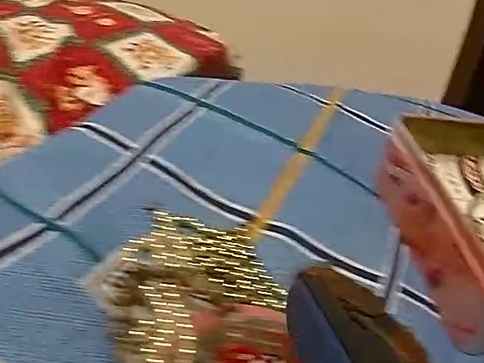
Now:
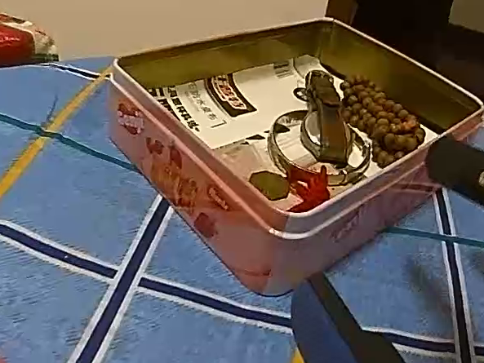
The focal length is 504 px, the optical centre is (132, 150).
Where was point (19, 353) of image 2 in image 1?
hidden
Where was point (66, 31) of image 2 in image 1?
hidden
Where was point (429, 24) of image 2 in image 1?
out of view
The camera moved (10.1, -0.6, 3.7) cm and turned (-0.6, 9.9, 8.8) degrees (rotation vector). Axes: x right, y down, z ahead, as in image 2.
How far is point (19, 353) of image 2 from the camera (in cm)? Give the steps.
In image 1: hidden, so can't triangulate
Depth ≈ 17.1 cm
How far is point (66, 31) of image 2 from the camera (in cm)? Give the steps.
In image 1: hidden, so can't triangulate
Depth ≈ 140.8 cm
